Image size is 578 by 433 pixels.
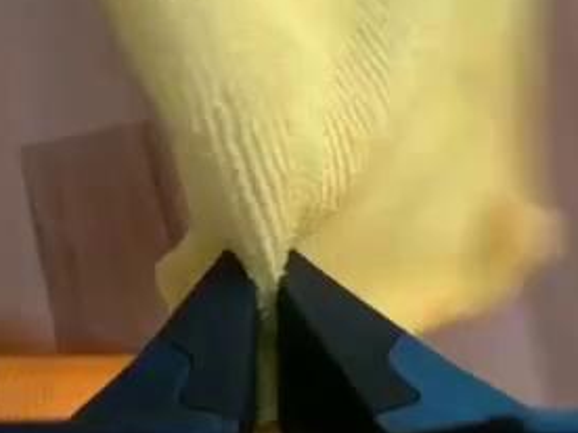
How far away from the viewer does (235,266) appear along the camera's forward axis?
97mm

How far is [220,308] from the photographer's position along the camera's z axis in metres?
0.08

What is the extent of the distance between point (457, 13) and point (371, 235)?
0.06 metres

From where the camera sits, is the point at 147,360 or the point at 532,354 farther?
the point at 532,354

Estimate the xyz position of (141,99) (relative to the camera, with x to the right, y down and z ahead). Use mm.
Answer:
(-41, -33, 184)

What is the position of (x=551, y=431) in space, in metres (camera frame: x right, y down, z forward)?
(0.013, 0.011, 0.038)

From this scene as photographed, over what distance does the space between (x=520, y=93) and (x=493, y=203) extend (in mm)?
33

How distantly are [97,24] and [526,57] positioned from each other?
0.399 ft

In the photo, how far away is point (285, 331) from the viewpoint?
0.09 m

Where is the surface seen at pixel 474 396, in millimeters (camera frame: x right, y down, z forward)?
(17, 16, 67)

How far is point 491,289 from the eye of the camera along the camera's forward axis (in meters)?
0.20

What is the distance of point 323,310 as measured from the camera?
84 millimetres

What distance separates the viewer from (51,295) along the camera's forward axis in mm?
184

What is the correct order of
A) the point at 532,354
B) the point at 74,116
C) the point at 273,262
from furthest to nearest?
1. the point at 532,354
2. the point at 74,116
3. the point at 273,262

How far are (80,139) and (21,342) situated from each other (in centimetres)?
5.9

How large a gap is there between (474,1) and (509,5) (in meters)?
0.01

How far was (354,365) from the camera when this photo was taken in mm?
70

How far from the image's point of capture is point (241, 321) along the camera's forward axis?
0.259ft

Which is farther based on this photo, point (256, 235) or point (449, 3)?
point (449, 3)

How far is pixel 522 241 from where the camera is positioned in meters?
0.20

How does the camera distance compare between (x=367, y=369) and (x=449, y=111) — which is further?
(x=449, y=111)

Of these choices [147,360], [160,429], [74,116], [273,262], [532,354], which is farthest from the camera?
[532,354]
